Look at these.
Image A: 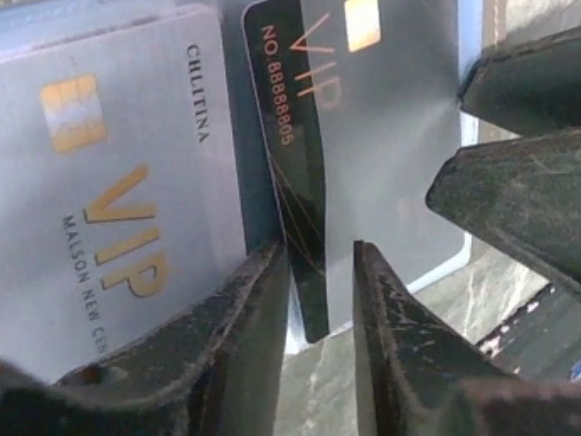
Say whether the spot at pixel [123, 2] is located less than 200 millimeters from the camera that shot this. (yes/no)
Yes.
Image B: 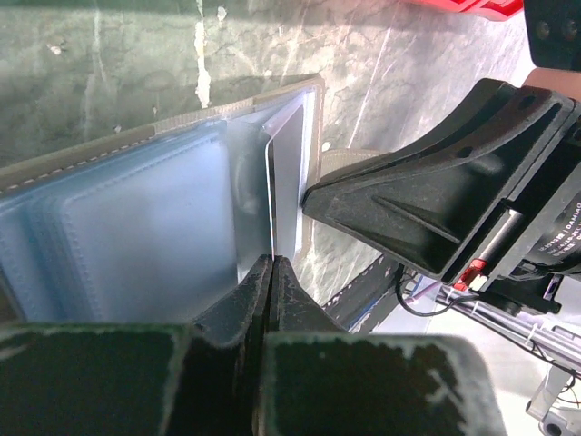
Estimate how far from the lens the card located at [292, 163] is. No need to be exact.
155 millimeters.
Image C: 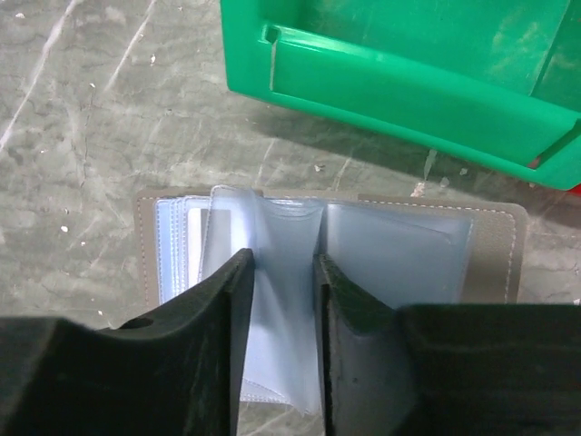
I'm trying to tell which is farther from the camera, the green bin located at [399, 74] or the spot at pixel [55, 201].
The spot at pixel [55, 201].
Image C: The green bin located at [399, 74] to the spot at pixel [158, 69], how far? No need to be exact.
103 millimeters.
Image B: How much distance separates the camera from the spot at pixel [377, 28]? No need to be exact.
195 millimeters.
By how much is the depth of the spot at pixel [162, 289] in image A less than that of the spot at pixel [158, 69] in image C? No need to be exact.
20 millimeters.
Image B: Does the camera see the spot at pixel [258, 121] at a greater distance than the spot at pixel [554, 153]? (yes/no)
No.
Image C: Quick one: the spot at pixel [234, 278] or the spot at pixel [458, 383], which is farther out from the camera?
The spot at pixel [234, 278].
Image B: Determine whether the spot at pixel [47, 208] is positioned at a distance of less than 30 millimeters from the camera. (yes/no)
No.
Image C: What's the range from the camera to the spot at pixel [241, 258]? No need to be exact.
135 millimeters.
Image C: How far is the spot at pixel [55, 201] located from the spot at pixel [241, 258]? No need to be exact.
101 millimeters.
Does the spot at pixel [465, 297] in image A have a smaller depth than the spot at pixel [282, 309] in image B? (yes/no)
No.
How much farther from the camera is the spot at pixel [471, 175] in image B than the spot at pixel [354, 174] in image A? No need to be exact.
26 millimeters.
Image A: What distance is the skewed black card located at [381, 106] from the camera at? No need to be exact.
143 millimeters.
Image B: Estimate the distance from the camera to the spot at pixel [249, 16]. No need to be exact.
127 millimeters.
